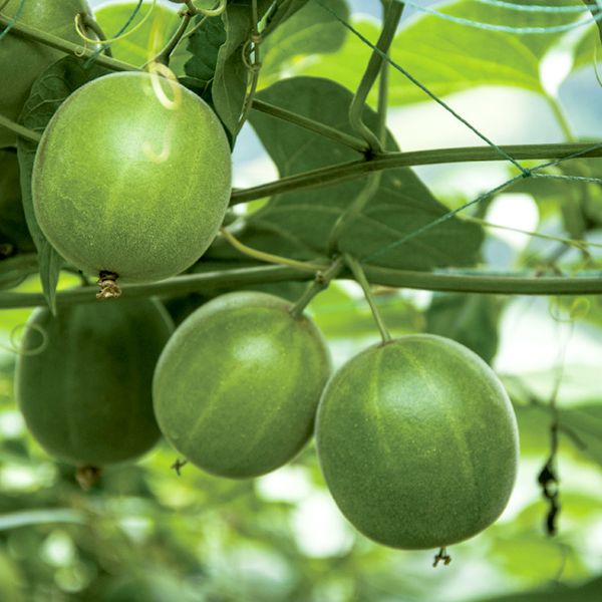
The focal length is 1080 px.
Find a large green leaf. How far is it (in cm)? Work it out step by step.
Position in the image: (38, 122)
Edge pixels: (48, 303), (56, 62)
Apparent span = √((56 - 48)² + (303 - 62)²) = 241 px
Physical span ≈ 6.9 cm
Distance = focal length · physical span / apparent span = 1080 · 6.9 / 241 = 30.9 cm
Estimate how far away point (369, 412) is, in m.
0.320
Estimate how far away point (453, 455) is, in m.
0.315
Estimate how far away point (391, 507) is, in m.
0.317
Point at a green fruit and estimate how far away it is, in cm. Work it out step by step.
Position in the image: (418, 442)
Edge pixels: (386, 344), (448, 543)
Apparent span = √((448 - 386)² + (543 - 344)²) = 208 px
Physical span ≈ 6.1 cm
Distance = focal length · physical span / apparent span = 1080 · 6.1 / 208 = 31.7 cm
